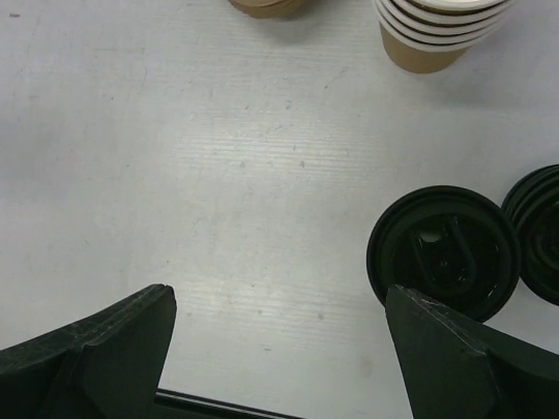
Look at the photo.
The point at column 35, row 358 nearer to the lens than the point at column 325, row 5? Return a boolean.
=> true
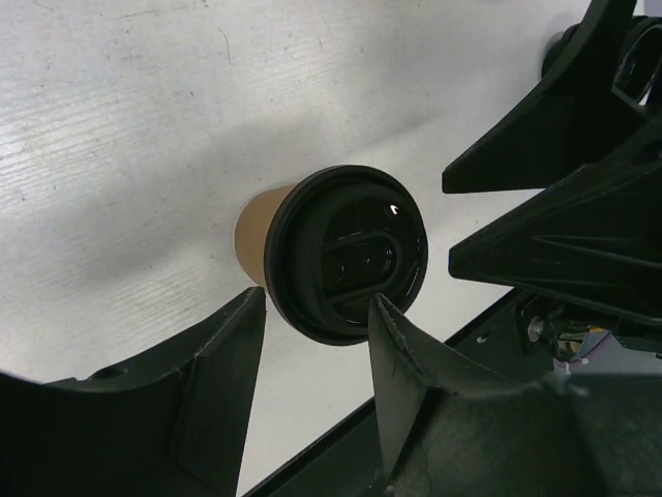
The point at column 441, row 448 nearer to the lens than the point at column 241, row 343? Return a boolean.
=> true
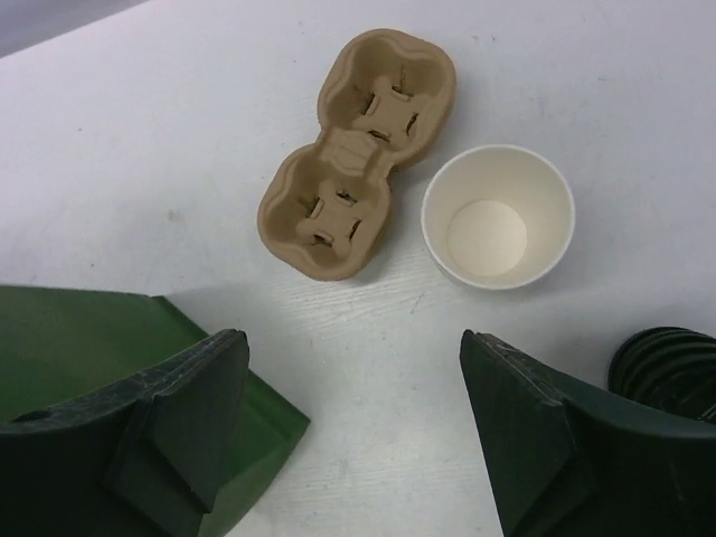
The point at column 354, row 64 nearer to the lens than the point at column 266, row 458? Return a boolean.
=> false
